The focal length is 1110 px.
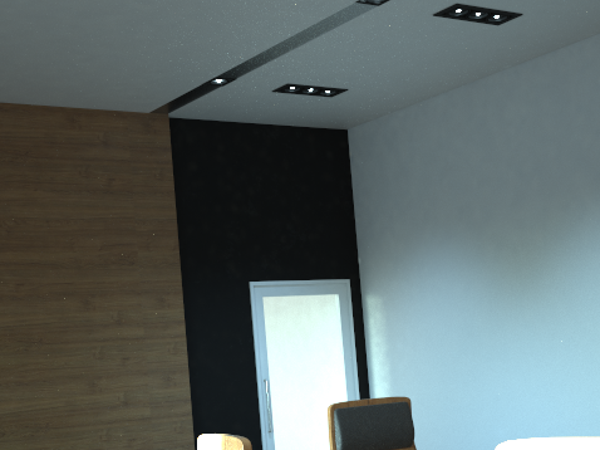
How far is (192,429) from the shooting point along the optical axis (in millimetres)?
9963

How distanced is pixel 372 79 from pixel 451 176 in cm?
125

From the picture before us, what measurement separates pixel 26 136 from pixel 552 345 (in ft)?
15.7

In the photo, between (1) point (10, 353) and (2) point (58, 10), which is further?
(1) point (10, 353)

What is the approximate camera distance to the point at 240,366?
34.3 feet

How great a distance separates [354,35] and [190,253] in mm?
2898

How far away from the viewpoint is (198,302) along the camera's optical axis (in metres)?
10.3

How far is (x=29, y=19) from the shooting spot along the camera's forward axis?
24.6 feet

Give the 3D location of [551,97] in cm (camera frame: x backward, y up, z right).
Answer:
(-935, 104, 208)

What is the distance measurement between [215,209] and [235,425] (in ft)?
6.73

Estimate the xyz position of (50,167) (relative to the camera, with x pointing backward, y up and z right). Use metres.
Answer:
(-9.61, 0.48, -2.14)

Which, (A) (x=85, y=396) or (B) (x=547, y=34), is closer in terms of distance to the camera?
(B) (x=547, y=34)

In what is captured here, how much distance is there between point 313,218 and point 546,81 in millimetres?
2869

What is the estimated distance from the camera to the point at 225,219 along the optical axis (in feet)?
34.9

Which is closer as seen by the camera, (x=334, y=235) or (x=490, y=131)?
(x=490, y=131)

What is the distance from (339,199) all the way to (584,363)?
11.2 feet

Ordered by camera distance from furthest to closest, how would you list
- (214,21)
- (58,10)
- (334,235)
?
(334,235), (214,21), (58,10)

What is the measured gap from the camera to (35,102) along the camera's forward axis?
31.3 ft

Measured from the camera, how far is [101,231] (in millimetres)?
9775

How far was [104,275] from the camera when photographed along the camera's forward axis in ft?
31.9

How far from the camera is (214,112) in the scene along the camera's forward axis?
1044 centimetres

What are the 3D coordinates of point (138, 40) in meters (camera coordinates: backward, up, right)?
(-8.13, 1.31, -1.16)

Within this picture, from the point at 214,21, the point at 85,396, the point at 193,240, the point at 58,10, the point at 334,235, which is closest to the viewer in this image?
the point at 58,10
